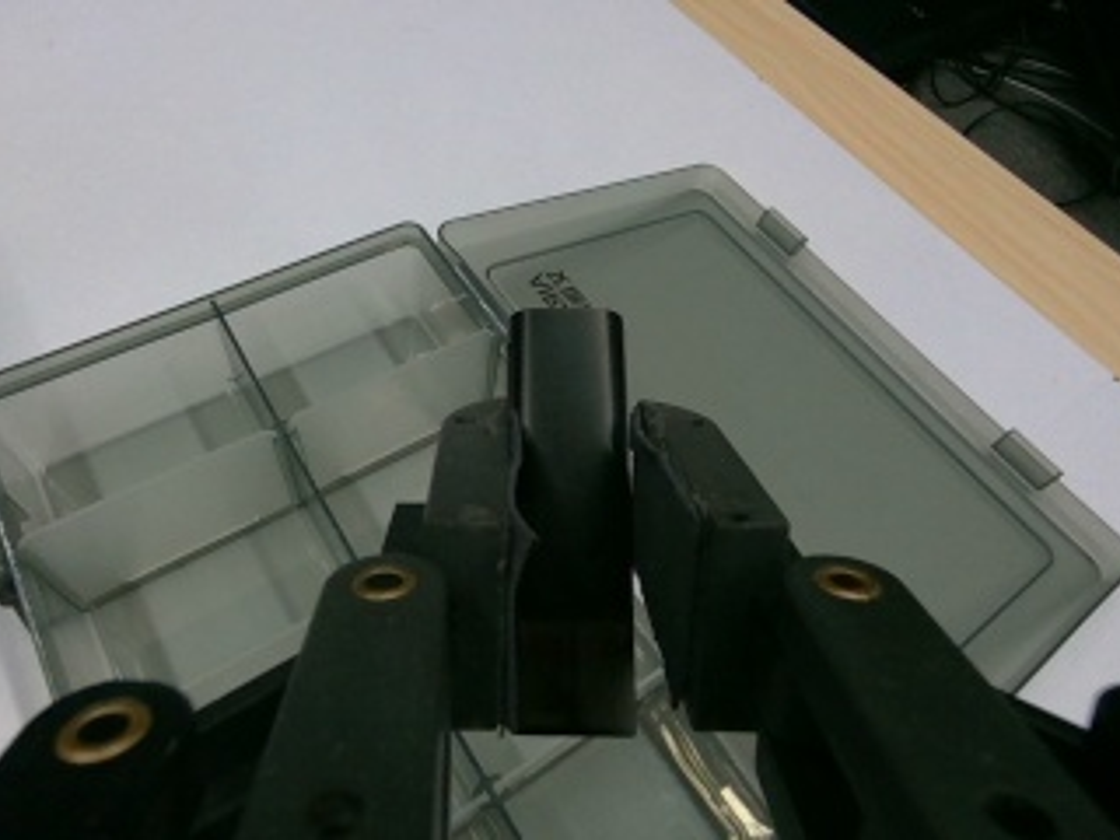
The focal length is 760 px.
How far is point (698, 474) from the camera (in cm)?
8.1
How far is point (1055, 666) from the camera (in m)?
0.22
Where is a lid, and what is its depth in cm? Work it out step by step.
Location: (922, 491)
Edges: (548, 199), (1090, 608)
Size in the image = sqrt((1090 - 548)^2 + (608 - 199)^2) = 679 px
Real size: about 22.0 cm
Depth = focal length * real size / size in the image = 760 * 22.0 / 679 = 24.6 cm
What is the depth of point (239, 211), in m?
0.28
